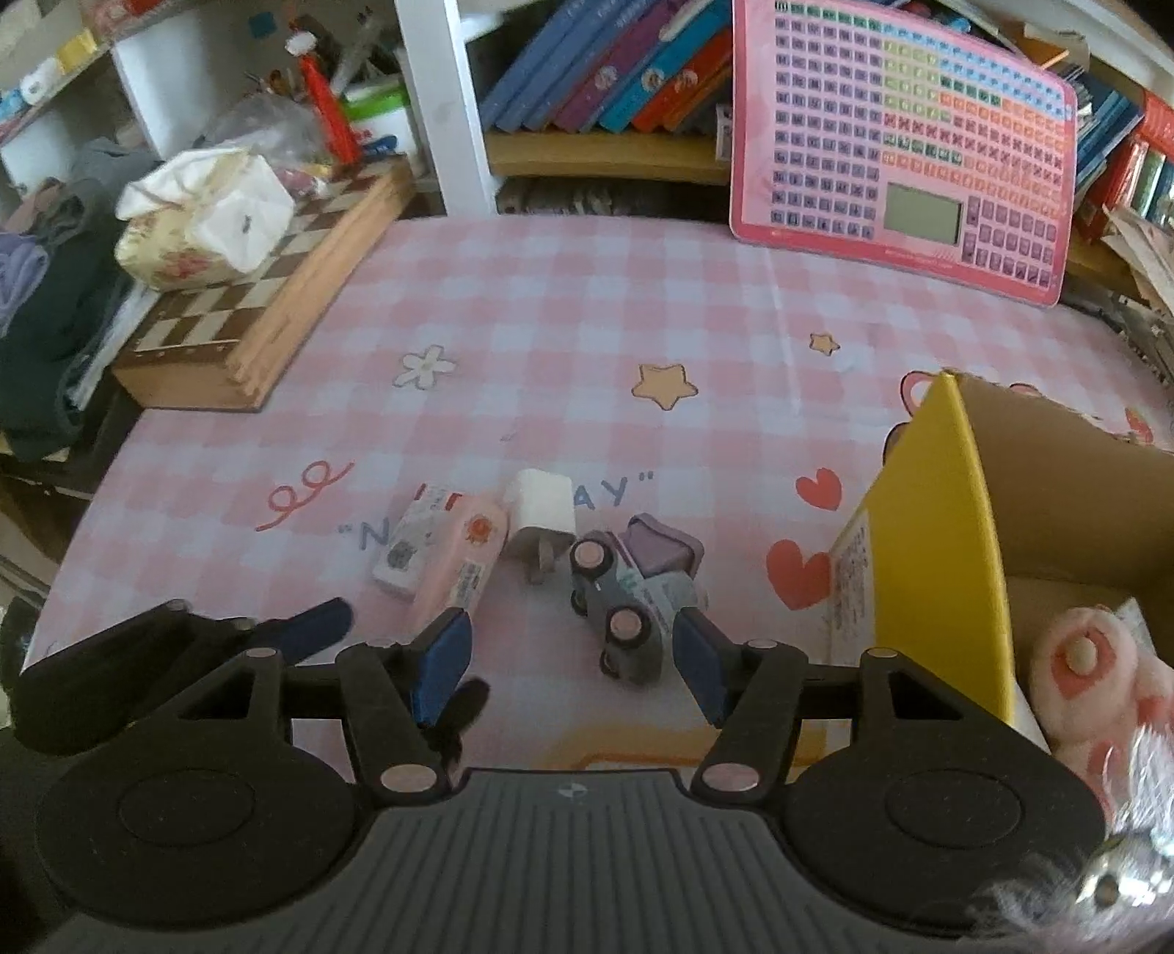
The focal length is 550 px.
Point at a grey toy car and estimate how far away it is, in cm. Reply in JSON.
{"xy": [633, 577], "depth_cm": 19.0}
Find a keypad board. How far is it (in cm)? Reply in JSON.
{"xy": [882, 97], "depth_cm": 27.7}
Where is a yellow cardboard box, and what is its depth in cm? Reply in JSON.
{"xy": [1004, 511], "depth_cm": 16.7}
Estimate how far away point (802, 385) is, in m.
0.285
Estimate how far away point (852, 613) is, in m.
0.184
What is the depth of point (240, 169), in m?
0.287
